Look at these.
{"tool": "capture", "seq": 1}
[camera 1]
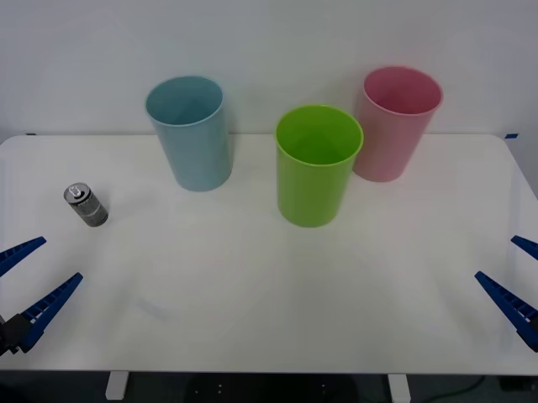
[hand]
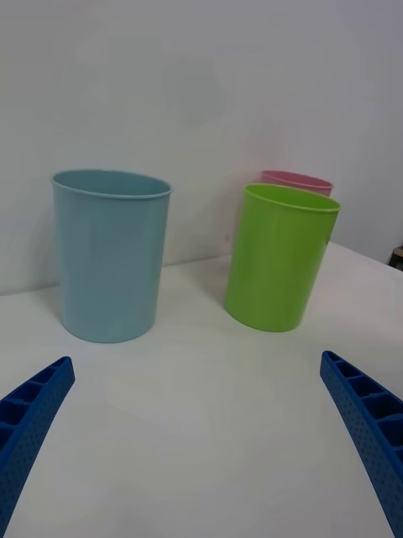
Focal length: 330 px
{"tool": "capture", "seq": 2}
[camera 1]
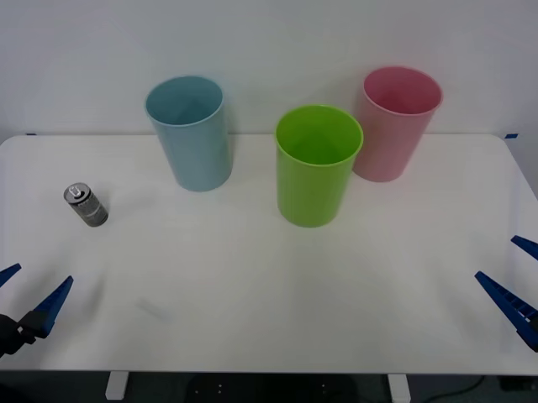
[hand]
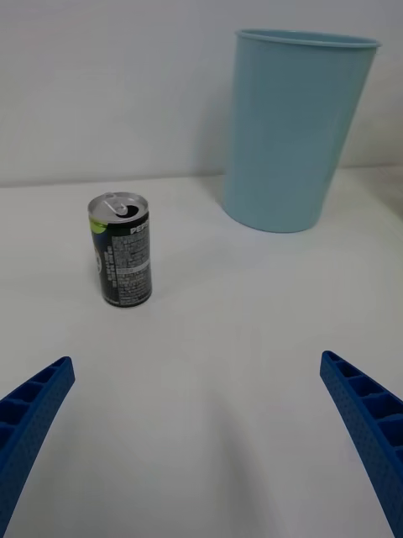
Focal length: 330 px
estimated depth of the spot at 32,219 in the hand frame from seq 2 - 458 millimetres
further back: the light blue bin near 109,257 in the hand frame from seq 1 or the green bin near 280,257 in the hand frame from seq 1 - The green bin
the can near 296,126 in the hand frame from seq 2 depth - 374 millimetres
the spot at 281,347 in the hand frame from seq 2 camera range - 303 millimetres
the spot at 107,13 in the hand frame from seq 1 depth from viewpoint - 480 millimetres
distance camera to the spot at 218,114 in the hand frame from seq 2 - 541 millimetres
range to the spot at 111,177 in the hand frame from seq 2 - 561 millimetres
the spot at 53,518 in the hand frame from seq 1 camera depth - 272 millimetres
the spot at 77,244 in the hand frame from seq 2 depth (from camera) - 418 millimetres
